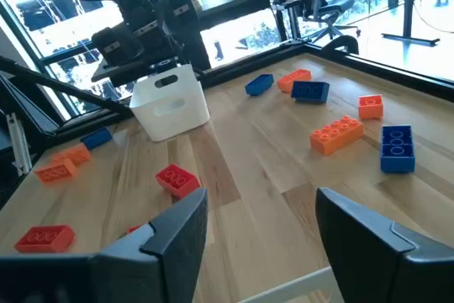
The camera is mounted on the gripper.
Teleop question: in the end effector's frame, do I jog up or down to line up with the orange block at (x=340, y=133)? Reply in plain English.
To aim directly at the orange block at (x=340, y=133), the end effector must shift, in its own frame, down.
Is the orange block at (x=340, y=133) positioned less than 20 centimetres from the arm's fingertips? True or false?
False
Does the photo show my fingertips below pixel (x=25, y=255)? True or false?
False.
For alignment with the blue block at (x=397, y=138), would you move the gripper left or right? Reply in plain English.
Relative to the end effector, the blue block at (x=397, y=138) falls on the right.
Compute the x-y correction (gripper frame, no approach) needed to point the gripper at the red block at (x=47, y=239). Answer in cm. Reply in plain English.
The alignment correction needed for the red block at (x=47, y=239) in the tool frame is 24.8 centimetres left and 16.3 centimetres down.
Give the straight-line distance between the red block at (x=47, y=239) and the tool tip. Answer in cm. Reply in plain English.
The distance from the fingertips to the red block at (x=47, y=239) is 34.7 centimetres.
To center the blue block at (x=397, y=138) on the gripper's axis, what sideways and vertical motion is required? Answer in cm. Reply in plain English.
The sideways and vertical offset from the gripper's axis to the blue block at (x=397, y=138) is 17.2 centimetres right and 3.9 centimetres down.
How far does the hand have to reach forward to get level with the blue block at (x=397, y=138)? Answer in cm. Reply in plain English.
Along where the gripper points, the separation between its tips and the blue block at (x=397, y=138) is 20.3 centimetres.
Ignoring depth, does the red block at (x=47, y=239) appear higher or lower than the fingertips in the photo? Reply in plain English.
In the photo, the red block at (x=47, y=239) appears lower than the fingertips.
